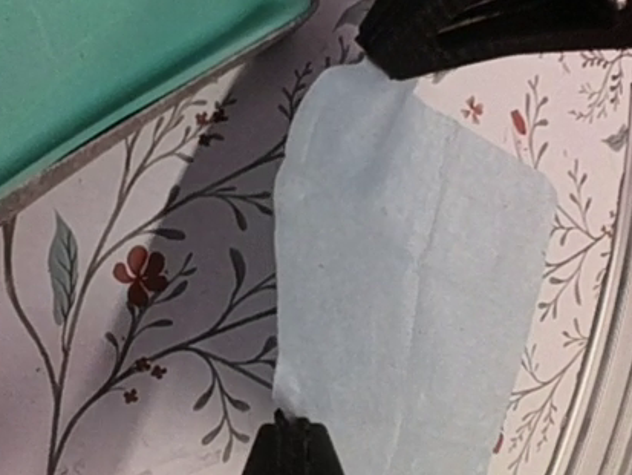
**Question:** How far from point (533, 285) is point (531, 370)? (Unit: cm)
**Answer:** Around 3.4 cm.

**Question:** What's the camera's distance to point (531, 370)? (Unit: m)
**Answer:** 0.196 m, roughly.

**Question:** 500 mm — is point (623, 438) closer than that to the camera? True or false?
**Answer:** true

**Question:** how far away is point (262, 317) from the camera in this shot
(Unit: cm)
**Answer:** That's 15.1 cm.

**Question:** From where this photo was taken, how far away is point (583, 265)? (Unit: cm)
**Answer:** Roughly 21.3 cm.

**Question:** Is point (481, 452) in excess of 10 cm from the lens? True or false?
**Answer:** true

